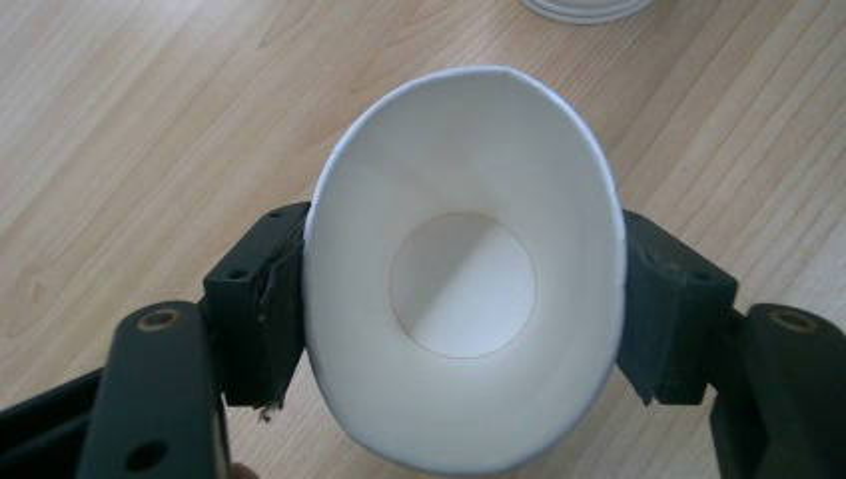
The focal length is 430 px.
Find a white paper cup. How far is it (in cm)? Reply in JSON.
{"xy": [463, 300], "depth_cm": 14.3}
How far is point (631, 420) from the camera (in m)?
0.145
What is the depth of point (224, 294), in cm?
7.1
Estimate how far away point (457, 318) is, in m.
0.141
